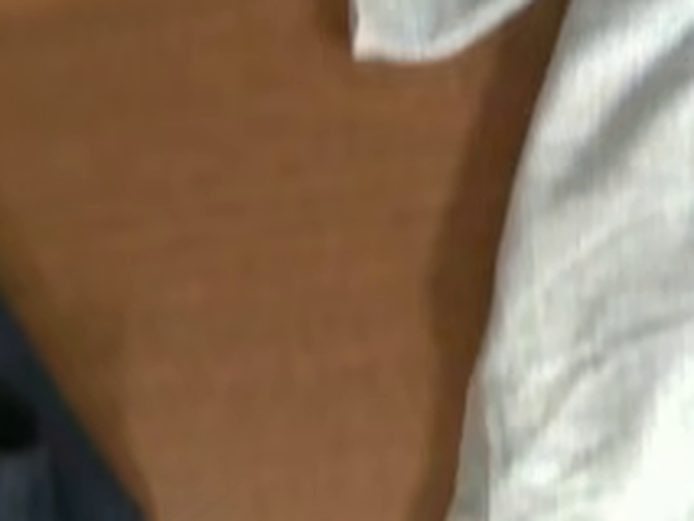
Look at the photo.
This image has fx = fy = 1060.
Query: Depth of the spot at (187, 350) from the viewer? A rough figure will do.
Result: About 33 cm.
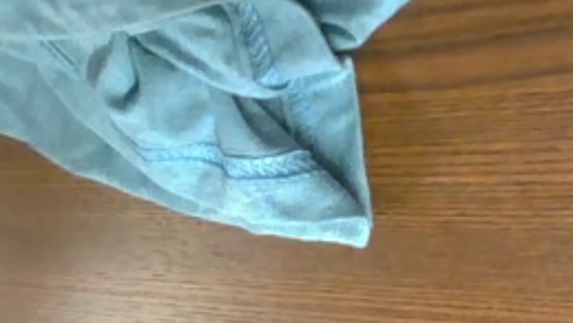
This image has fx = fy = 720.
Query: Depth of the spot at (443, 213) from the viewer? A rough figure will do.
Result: About 21 cm.
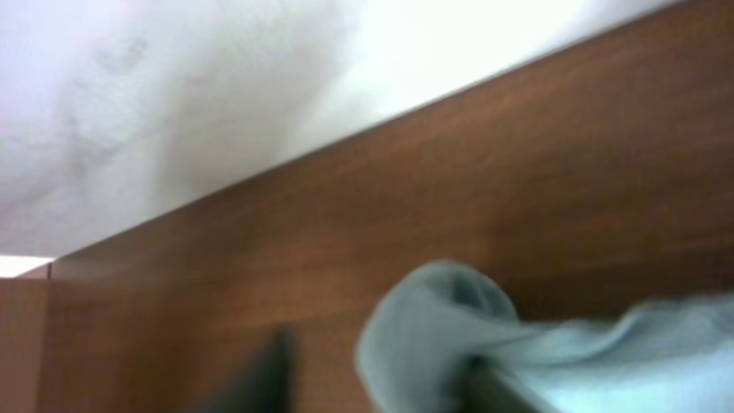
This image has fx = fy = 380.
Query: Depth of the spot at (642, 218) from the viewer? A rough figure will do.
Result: About 22 cm.
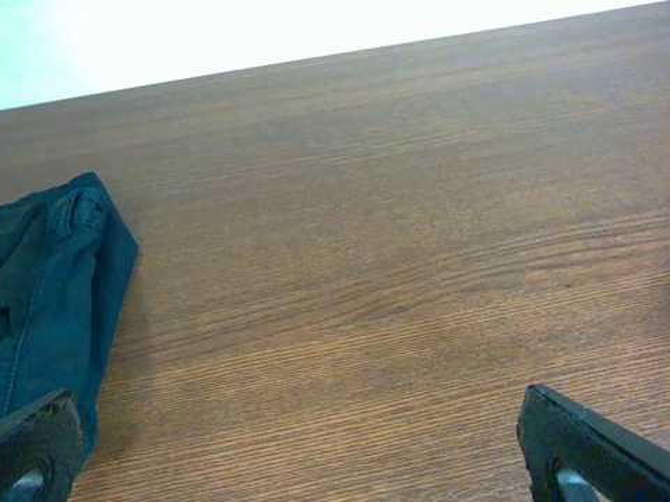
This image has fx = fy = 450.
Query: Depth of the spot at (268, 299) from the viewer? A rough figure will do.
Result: About 30 cm.
